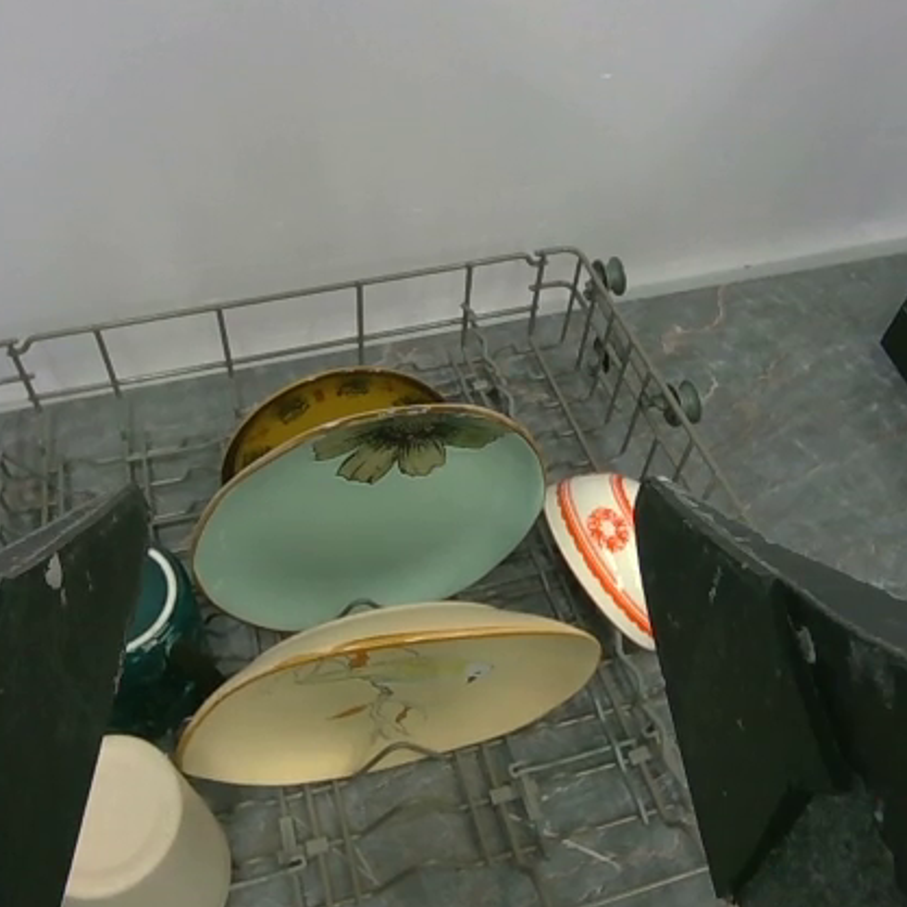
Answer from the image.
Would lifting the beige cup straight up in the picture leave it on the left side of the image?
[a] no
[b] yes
b
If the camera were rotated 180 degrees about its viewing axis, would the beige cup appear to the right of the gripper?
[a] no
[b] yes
b
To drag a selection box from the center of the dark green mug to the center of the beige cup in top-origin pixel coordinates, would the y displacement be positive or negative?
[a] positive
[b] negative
a
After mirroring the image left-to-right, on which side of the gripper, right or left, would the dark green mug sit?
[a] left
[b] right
b
